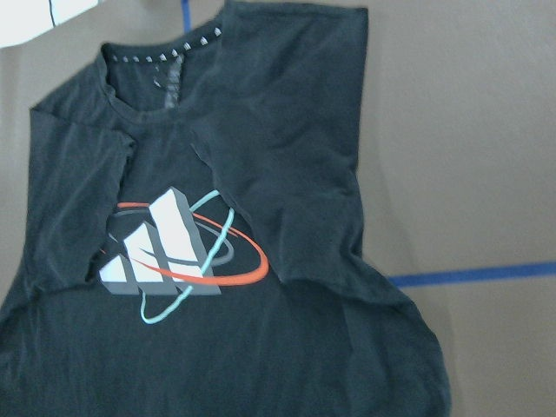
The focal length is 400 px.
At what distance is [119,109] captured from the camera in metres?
0.480

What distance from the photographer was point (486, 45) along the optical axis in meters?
0.319

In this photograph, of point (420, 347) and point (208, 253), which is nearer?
point (420, 347)

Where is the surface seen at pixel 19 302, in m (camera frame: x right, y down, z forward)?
(-0.321, 0.118, 0.495)

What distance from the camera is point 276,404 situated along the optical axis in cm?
34.7

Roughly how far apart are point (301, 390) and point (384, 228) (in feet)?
0.504

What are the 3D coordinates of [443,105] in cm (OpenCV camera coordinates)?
(13.4, -8.3, 32.6)

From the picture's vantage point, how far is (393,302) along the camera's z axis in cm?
31.0

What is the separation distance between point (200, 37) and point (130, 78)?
10.5 centimetres

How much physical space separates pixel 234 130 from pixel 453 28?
21.0 cm

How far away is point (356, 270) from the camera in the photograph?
323mm

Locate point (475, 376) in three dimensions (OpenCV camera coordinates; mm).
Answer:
(142, 122, 289)

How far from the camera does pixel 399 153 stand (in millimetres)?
336

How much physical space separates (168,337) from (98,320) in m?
0.100

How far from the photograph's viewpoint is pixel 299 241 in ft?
1.053

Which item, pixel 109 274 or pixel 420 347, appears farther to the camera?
pixel 109 274

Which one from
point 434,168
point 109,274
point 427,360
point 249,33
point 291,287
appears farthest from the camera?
point 109,274

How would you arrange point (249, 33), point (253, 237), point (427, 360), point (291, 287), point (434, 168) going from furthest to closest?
point (249, 33) > point (253, 237) > point (291, 287) > point (434, 168) > point (427, 360)

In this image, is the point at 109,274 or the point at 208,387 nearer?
the point at 208,387

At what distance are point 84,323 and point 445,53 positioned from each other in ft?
1.511

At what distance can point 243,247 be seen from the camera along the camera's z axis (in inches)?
15.15

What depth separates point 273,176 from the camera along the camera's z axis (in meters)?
0.362

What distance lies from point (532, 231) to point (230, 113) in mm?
283
